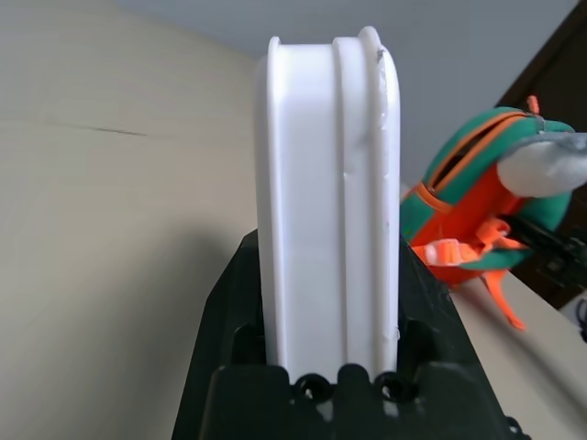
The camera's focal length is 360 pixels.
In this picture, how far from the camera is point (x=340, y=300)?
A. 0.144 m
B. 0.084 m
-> B.
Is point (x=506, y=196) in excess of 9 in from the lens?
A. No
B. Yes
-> B.
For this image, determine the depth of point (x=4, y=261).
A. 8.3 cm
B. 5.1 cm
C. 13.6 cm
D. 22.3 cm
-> D.
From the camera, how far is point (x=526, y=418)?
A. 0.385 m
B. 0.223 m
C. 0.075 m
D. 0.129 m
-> A.
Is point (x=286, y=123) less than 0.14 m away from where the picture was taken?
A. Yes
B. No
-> A.
